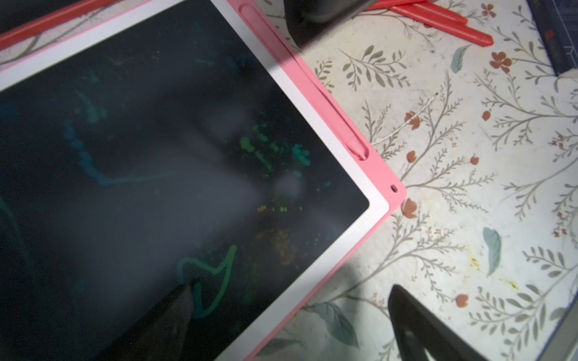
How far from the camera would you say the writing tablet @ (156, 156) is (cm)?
Roughly 10.7 centimetres.
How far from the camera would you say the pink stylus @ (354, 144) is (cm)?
Roughly 12.5 centimetres.
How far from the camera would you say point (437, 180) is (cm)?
Roughly 13.1 centimetres.
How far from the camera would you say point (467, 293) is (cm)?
Roughly 11.9 centimetres.
